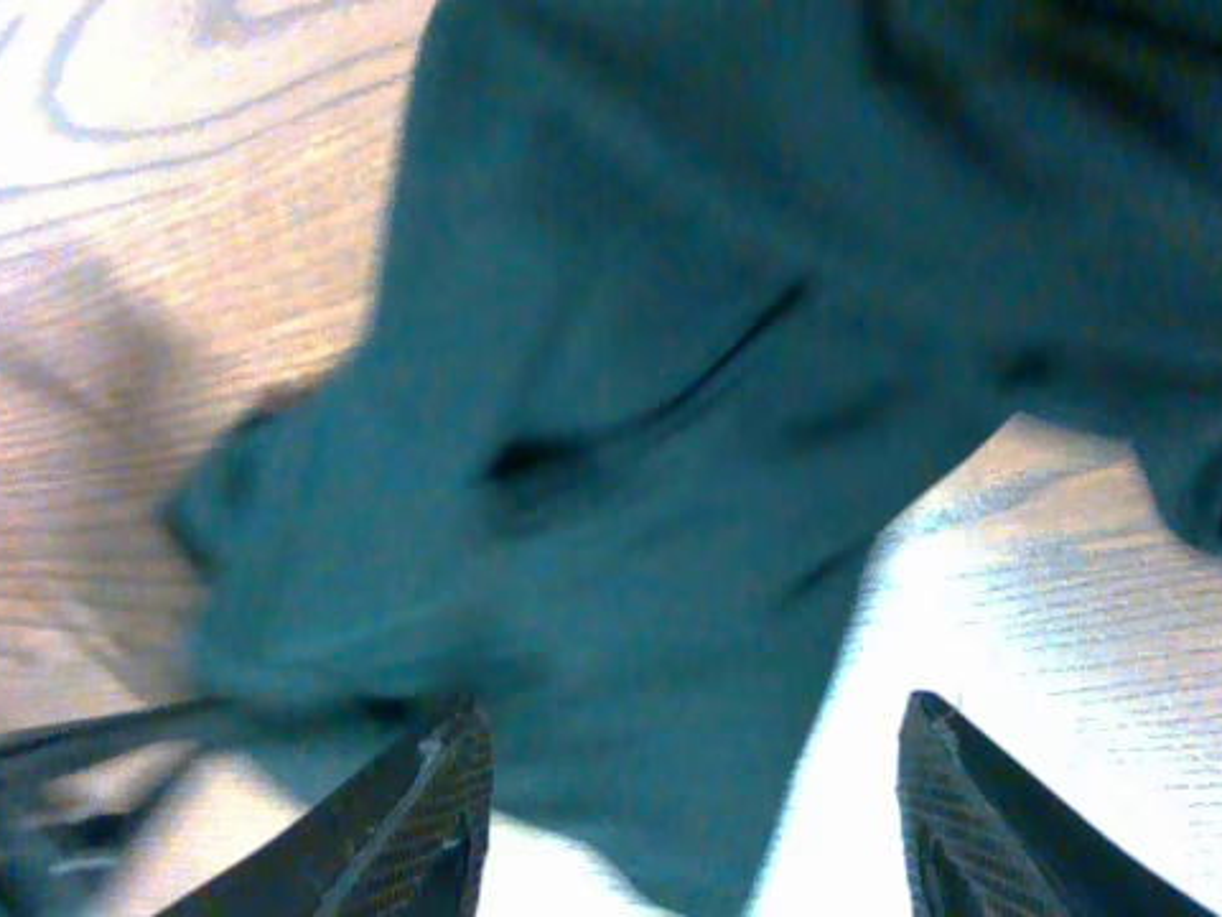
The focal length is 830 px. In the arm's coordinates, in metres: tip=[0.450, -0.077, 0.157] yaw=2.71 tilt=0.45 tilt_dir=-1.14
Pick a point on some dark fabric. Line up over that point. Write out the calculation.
Dark fabric: at (798, 233)
Spot straight below the gripper: (885, 501)
Offset right in the picture ≈ -0.026 m
Offset up in the picture ≈ 0.078 m
Picture right, in the arm's axes = (cos(yaw), sin(yaw)) = (cos(2.71), sin(2.71)) = (-0.908, 0.418)
Picture up, in the arm's axes = (-sin(yaw), cos(yaw)) = (-0.418, -0.908)
Move = offset right × picture right + offset up × picture up = -0.026 × (-0.908, 0.418) + 0.078 × (-0.418, -0.908) = (-0.009, -0.082) m
Goal = tip + move = (0.450, -0.077) + (-0.009, -0.082) = (0.441, -0.159) m
Length of the move = √((-0.009)² + (-0.082)²) = 0.082 m
Lined up to begin with (within 0.02 m)? 0.082 ≥ 0.02, so no
